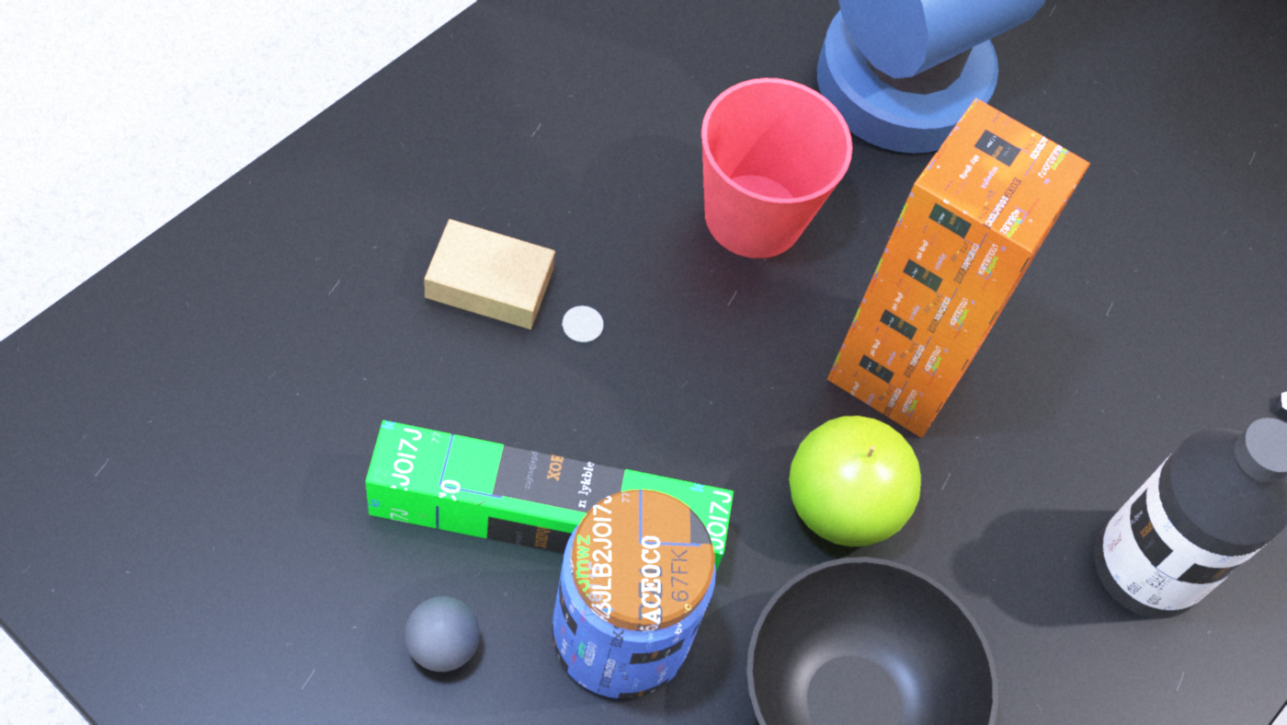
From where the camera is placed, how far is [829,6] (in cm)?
113.9

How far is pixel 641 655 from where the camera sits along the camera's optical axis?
0.820 m

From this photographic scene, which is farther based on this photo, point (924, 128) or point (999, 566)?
point (924, 128)

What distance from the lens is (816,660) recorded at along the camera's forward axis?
2.980 ft

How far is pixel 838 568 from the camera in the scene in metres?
0.891

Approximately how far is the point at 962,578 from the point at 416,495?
0.317 metres

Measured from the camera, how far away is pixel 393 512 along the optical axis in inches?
36.05

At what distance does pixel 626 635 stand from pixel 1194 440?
1.053ft

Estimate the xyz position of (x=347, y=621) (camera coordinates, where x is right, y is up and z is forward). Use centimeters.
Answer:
(-16.2, -14.1, 89.4)

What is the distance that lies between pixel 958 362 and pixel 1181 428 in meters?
0.193

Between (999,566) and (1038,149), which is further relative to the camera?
(999,566)

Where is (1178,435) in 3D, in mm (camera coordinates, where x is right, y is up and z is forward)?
(329, -45, 1007)

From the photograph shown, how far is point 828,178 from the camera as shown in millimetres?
1002

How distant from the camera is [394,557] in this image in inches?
36.02

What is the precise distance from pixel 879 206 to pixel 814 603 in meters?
0.290

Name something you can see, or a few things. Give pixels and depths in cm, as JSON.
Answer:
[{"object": "ball", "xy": [442, 634], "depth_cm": 85.7}, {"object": "jar", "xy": [632, 592], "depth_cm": 79.2}]

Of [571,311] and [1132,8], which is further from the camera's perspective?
[1132,8]

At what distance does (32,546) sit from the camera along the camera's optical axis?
0.895 metres
